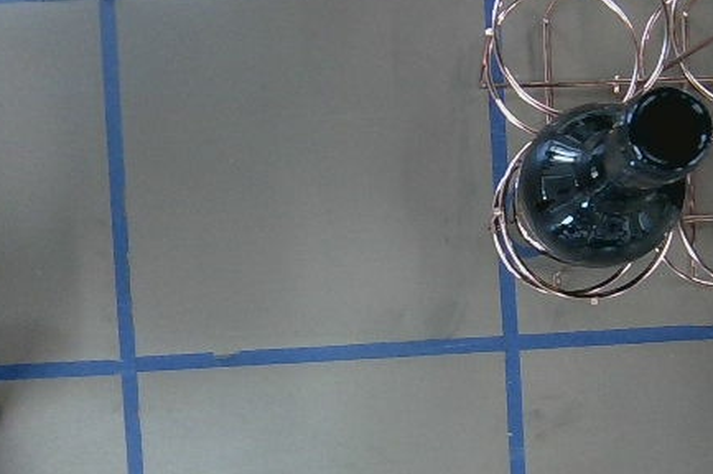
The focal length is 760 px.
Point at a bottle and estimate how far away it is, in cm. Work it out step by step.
Location: (601, 191)
Edges: (536, 140), (681, 201)
Apparent span = sqrt((681 - 536)^2 + (201 - 140)^2) = 157 px
Real span: about 6.7 cm
Distance = focal length * real span / apparent span = 760 * 6.7 / 157 = 32.4 cm
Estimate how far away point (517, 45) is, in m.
0.48
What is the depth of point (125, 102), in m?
0.48
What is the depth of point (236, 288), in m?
0.48
